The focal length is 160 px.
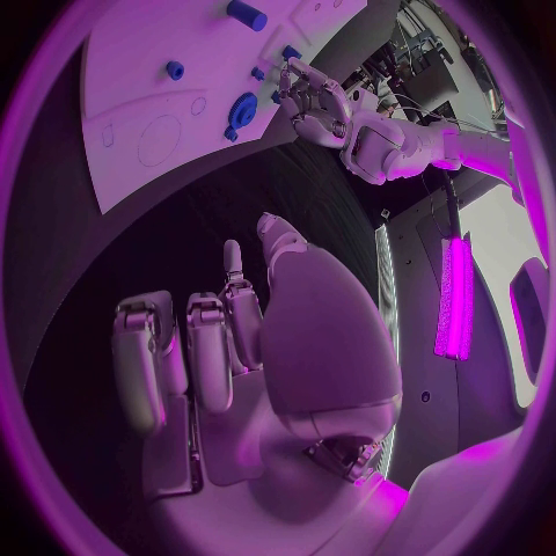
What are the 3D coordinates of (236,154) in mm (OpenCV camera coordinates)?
(-101, -272, 371)

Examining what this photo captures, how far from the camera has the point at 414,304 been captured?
1.252 metres

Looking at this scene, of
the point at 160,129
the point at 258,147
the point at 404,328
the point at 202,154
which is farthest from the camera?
the point at 404,328

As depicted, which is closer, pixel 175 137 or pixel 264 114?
pixel 175 137

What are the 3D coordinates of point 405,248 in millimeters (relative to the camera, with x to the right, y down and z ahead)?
(1839, -333, 1704)

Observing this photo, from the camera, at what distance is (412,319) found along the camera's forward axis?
118.5 centimetres

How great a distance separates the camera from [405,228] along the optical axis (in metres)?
1.877

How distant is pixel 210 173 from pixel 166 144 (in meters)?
0.192

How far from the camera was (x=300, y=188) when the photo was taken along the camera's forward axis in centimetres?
105.4

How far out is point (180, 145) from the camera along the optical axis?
0.176 m

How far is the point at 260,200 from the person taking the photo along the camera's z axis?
28.44 inches

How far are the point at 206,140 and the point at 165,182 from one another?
0.316ft

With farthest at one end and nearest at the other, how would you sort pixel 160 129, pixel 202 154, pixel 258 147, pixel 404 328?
pixel 404 328 > pixel 258 147 > pixel 202 154 > pixel 160 129

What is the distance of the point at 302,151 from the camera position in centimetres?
131.0

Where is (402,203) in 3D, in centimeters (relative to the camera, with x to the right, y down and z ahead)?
(222.5, -104.1, 204.5)

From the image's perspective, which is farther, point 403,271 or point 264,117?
point 403,271

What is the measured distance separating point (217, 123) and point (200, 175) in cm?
13.2

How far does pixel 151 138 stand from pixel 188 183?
17.6cm

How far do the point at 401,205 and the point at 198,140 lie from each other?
10.217 ft

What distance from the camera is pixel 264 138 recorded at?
0.419m

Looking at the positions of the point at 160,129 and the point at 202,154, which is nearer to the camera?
the point at 160,129

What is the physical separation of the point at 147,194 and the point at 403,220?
306.0 centimetres

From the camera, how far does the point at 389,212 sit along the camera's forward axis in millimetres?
2237
